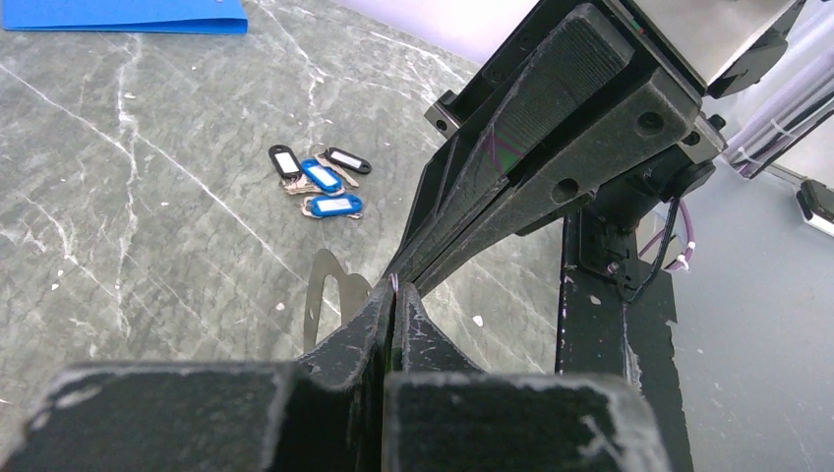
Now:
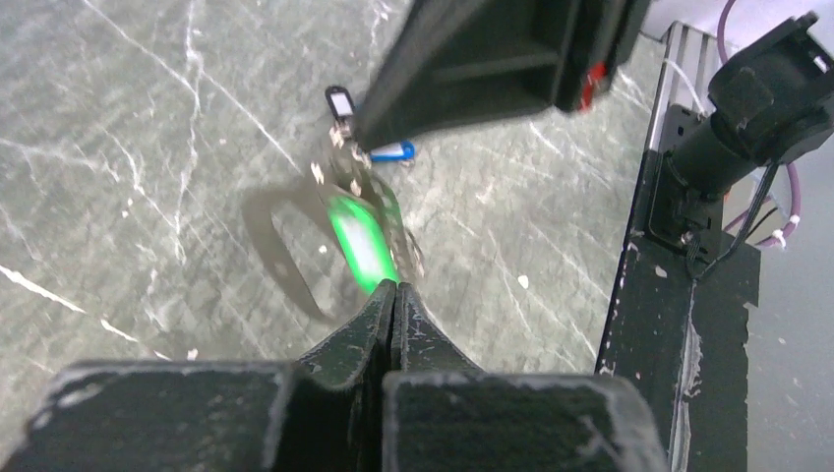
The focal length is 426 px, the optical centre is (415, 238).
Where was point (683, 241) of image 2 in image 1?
[609, 270]
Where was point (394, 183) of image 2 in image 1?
[346, 236]
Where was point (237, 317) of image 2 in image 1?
hidden
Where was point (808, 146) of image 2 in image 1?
[698, 183]
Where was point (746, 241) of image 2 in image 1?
[660, 266]
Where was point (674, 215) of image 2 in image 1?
[599, 249]
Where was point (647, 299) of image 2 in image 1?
[588, 326]
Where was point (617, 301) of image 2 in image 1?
[562, 330]
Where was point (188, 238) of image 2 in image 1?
[132, 307]
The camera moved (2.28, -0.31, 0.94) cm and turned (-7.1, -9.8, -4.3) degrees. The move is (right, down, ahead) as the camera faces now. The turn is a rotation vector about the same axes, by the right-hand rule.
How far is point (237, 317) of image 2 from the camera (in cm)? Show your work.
In image 1: hidden, so can't triangulate
Estimated depth ≈ 28.6 cm
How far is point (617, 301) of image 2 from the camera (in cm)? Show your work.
In image 1: (562, 330)
Lens distortion: small
Corrected for the turn = (562, 330) rotated by (7.1, 9.8, 4.3) degrees = (639, 295)
Shift in x = 639 − 617 = 22 px
Pixels from centre = 639 − 415 = 224 px
Depth = (focal length × move right − pixels from centre × move ahead) / shift = (426 × 2.28 − 224 × 0.94) / 22 = (971.28 − 210.56) / 22 = 760.72 / 22 = 34.6 cm
